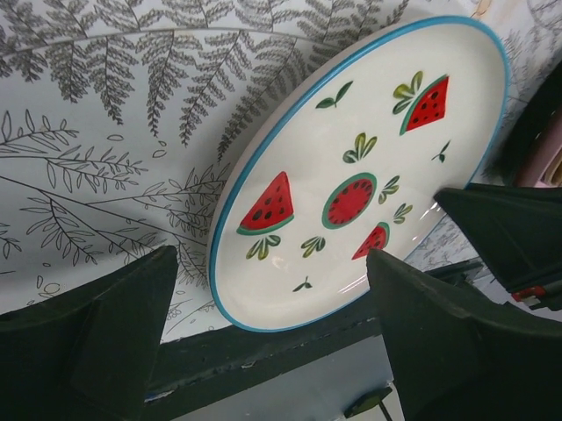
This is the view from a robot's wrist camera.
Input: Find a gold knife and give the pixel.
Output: no gold knife in view
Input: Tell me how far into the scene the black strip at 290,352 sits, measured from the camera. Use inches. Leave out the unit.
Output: 13.3
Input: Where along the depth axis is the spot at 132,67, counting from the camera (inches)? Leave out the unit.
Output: 4.1
